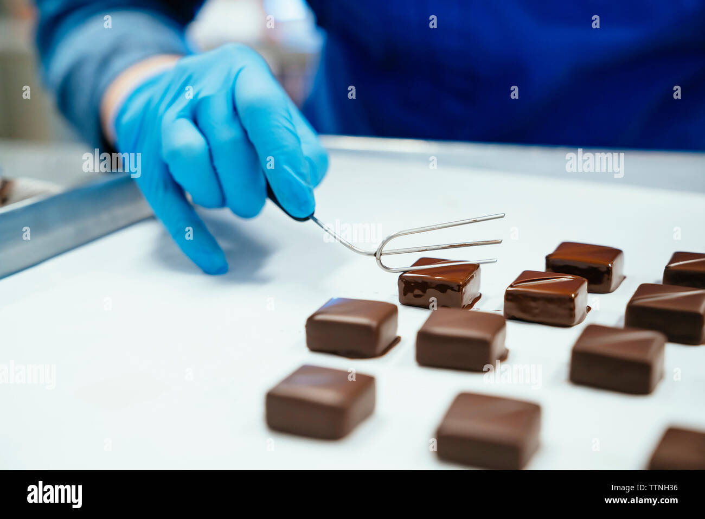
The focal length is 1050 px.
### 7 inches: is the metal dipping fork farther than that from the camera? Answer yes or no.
Yes.

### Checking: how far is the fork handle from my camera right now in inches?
16.0 inches.

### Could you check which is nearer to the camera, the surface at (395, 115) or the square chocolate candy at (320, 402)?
The square chocolate candy at (320, 402).

